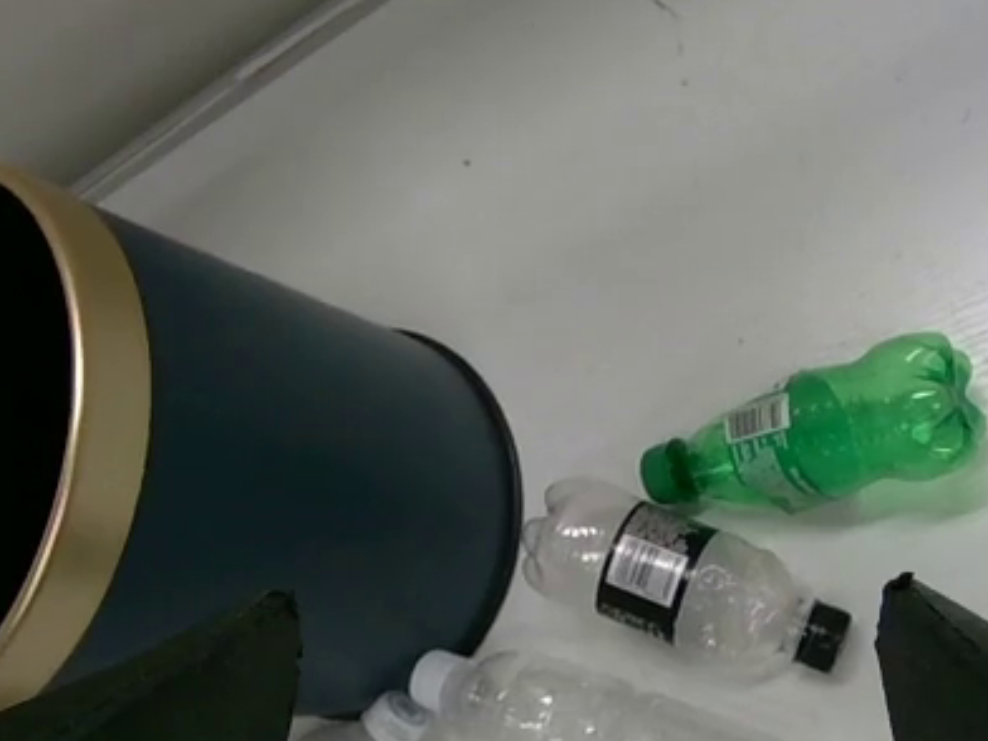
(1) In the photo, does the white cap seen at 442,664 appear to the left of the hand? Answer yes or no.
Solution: yes
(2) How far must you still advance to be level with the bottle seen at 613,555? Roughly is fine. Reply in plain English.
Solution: 18 centimeters along the approach axis.
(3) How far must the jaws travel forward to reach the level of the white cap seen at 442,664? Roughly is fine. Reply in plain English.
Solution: Approx. 18 centimeters.
